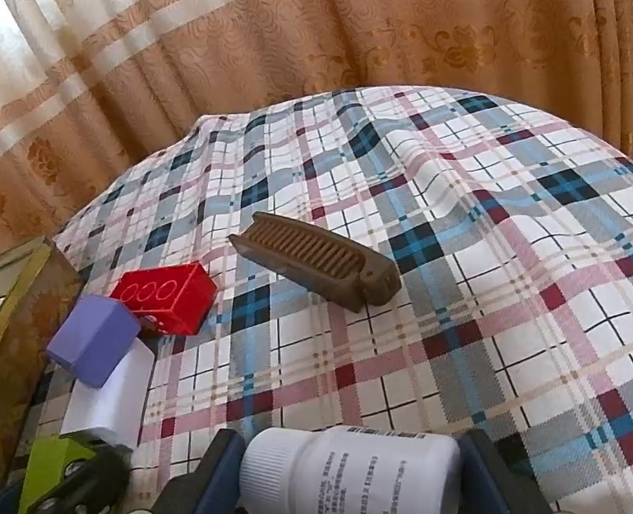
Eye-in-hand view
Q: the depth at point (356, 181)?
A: 24.3 cm
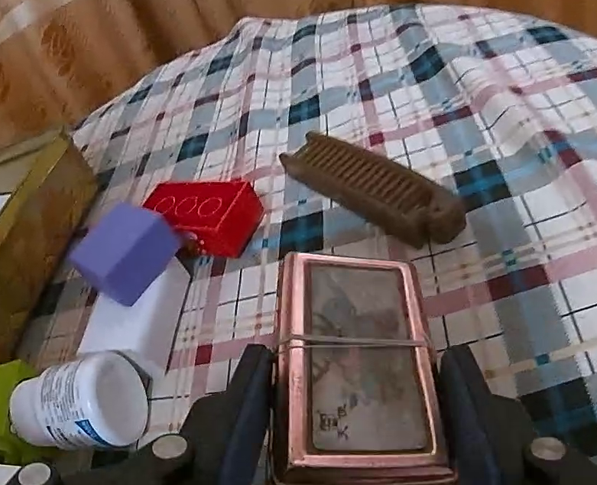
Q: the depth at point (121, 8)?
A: 53.6 cm
